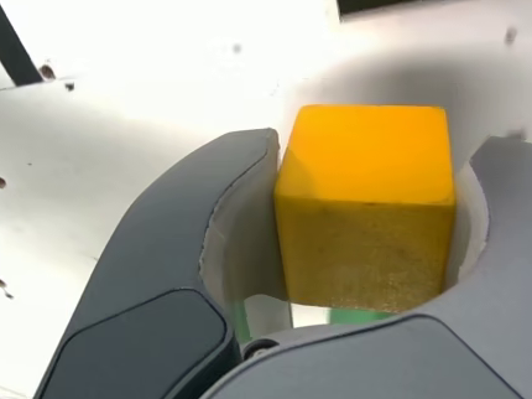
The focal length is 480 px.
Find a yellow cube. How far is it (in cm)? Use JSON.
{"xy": [364, 262], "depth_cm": 11.3}
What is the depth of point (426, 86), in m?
0.23
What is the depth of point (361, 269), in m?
0.12
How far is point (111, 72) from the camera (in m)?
0.26
